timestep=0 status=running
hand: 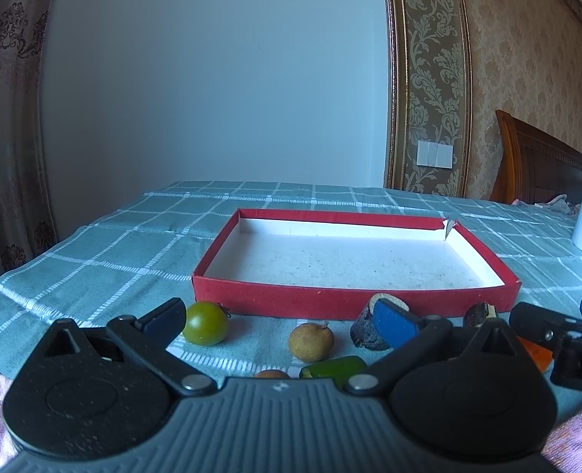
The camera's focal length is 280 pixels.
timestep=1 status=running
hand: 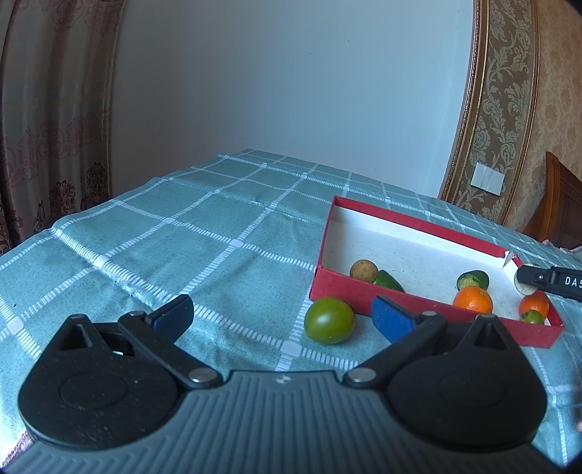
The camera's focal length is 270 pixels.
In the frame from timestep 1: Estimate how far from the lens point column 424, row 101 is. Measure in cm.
~75.9 cm

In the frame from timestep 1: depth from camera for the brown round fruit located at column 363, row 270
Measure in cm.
~23.0 cm

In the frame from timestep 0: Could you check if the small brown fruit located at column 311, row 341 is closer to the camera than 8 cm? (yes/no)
No

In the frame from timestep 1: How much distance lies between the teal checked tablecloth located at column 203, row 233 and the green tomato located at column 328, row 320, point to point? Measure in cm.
~17.2 cm

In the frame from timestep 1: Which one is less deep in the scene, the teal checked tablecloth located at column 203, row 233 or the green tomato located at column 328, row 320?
The green tomato

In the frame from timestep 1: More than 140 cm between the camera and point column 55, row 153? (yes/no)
No

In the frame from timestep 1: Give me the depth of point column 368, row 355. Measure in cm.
~17.3 cm

